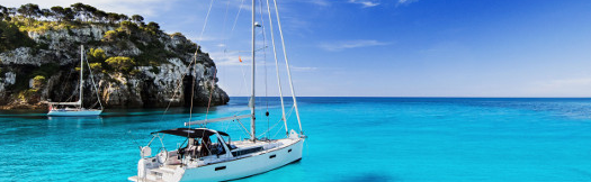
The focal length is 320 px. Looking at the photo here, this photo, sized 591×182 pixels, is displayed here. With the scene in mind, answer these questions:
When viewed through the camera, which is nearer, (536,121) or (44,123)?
(44,123)

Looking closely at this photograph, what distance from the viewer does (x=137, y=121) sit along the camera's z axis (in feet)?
140

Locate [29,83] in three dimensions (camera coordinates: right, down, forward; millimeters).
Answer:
(-55451, -1490, 65155)

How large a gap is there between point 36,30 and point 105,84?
24.1 meters

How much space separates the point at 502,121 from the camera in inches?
2003

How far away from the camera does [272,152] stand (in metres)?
15.8

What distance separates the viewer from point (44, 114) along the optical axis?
5302cm

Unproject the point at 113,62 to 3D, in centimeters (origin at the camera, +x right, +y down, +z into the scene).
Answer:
(-4067, -633, 7040)

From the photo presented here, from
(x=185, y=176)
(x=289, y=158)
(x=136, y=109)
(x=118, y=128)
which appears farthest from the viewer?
(x=136, y=109)

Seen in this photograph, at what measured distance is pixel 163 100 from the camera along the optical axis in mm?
75173

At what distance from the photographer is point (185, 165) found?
41.9 feet

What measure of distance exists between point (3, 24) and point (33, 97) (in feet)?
84.0

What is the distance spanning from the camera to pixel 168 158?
1397 centimetres

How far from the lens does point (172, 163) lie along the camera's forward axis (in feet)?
45.5

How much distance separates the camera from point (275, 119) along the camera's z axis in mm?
54802

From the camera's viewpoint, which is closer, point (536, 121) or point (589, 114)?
point (536, 121)

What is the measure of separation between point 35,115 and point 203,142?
2068 inches

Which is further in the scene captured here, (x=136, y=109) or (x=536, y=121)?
(x=136, y=109)

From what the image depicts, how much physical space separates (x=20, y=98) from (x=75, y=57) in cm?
1414

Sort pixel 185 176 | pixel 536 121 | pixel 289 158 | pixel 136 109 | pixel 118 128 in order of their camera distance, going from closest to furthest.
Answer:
pixel 185 176 < pixel 289 158 < pixel 118 128 < pixel 536 121 < pixel 136 109

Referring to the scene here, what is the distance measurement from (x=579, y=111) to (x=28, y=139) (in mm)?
102165

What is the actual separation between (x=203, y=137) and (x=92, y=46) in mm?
79951

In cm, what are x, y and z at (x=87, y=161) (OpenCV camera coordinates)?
(-1243, 420, 1861)
